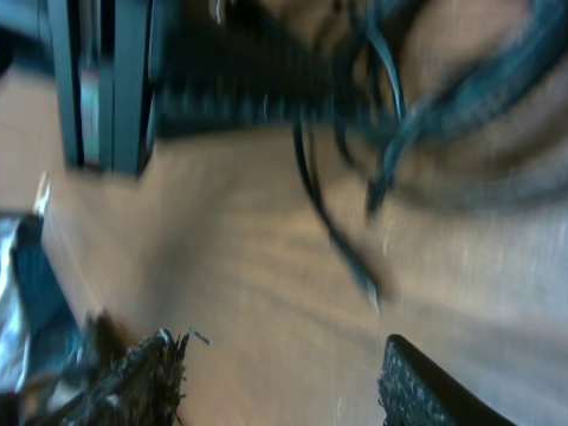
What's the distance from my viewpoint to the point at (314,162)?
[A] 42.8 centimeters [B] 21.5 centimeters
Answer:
B
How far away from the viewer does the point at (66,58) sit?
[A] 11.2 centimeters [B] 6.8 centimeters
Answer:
A
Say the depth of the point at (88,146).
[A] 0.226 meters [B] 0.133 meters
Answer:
B
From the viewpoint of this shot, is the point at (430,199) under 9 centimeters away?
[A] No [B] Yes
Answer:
A
